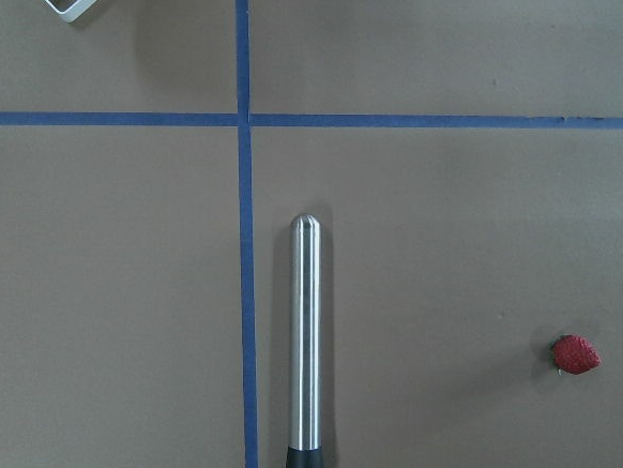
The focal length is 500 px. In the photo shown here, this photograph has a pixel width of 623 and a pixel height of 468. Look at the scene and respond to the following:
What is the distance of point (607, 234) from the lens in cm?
41.9

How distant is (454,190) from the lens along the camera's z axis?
1.322 feet

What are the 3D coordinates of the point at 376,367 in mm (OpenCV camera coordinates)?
(51, 105, 391)

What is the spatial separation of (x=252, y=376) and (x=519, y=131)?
0.292 m

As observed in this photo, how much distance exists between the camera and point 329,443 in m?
0.384

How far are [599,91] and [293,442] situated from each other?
1.242 feet

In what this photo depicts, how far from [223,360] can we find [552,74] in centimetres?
35.4

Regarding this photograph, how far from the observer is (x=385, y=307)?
0.393 meters

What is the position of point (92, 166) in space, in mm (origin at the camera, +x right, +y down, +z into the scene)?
(-162, -50, 367)

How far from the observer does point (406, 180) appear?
1.306ft

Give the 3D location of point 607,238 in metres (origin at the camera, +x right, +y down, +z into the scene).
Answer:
(0.248, 0.004, 0.419)

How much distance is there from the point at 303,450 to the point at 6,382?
22.1 cm

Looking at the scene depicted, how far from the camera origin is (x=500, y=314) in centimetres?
40.5

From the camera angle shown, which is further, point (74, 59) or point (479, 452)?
point (479, 452)

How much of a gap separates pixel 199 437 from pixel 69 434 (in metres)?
0.094

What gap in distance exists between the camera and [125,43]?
1.223 ft

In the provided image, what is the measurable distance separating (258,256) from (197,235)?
0.160ft

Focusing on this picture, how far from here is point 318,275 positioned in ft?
1.230

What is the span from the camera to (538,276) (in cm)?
41.0

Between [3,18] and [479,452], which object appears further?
[479,452]

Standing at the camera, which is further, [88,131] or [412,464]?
[412,464]
